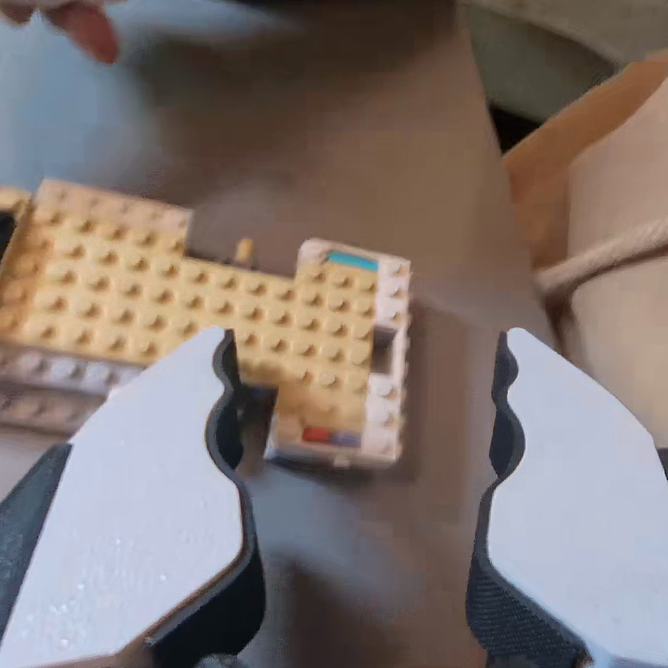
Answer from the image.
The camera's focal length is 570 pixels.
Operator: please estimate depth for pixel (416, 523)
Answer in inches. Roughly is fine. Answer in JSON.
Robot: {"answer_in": 6}
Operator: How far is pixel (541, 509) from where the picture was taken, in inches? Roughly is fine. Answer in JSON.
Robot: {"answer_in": 3}
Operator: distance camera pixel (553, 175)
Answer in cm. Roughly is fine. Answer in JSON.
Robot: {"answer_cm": 24}
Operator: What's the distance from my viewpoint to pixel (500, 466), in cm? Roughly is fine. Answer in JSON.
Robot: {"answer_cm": 10}
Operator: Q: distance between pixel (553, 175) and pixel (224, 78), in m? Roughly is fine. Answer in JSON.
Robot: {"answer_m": 0.14}
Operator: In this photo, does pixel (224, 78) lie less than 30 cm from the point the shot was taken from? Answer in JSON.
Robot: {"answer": true}
